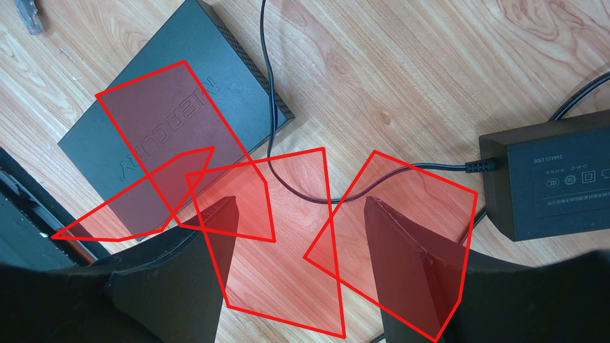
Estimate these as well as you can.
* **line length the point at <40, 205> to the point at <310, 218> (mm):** 271
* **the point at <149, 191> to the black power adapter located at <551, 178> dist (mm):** 256
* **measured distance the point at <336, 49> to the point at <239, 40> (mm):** 69
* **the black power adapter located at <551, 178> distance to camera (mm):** 160
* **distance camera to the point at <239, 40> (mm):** 216
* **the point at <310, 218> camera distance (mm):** 238
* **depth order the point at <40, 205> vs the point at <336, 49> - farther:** point at <40, 205>
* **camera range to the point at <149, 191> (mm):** 230
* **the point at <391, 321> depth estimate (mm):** 105
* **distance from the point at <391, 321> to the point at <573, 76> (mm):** 188
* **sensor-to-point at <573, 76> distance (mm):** 183
